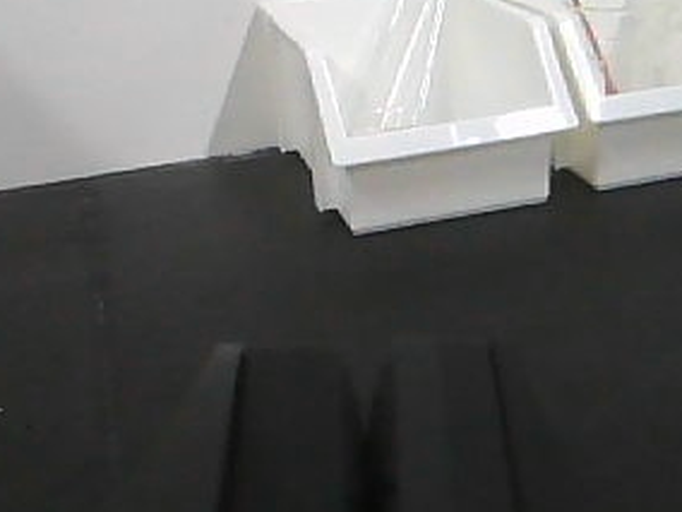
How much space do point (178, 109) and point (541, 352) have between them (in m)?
0.409

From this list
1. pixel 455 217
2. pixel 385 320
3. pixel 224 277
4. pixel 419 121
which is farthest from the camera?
pixel 419 121

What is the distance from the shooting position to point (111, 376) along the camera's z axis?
576 millimetres

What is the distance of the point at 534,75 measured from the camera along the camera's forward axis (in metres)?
0.715

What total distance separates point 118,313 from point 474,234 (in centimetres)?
20.9

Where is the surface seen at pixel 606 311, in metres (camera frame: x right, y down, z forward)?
(0.131, 0.027, 0.588)

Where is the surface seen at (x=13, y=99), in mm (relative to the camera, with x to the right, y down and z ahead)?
(-233, -111, 841)

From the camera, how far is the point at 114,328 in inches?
24.60

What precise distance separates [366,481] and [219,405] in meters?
0.017

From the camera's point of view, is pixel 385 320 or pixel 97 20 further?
pixel 97 20

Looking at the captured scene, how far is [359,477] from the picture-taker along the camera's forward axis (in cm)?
9.8

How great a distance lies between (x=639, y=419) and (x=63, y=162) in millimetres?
511

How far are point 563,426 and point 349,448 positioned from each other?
1.342 feet

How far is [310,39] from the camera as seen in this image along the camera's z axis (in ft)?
2.544

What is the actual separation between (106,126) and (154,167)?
0.153 ft

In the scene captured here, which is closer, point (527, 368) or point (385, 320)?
point (527, 368)

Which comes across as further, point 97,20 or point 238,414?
point 97,20

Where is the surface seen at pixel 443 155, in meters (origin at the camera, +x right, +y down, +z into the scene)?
(0.060, -0.059, 0.690)

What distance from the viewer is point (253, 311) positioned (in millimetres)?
628

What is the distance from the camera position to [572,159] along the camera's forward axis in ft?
2.500

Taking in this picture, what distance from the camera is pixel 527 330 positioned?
0.577 meters

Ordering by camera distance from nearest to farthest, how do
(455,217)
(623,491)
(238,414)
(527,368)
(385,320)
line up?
(238,414), (623,491), (527,368), (385,320), (455,217)

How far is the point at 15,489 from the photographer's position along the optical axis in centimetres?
49.6
